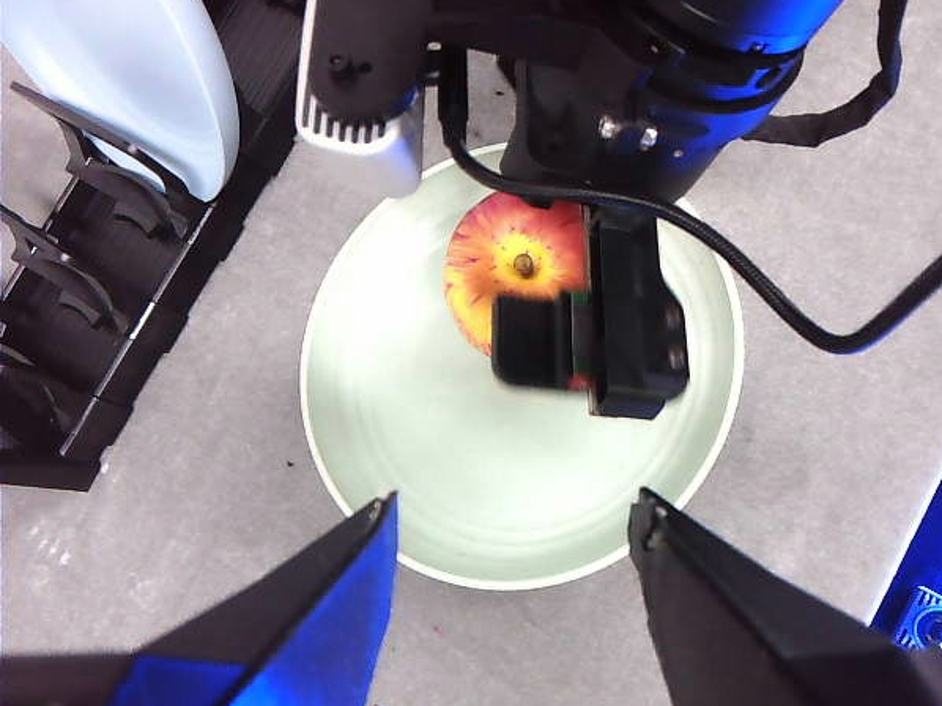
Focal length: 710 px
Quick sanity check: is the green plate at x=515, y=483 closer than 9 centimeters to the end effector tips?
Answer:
no
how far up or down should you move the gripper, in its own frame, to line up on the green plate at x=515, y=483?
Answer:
down 8.8 centimeters
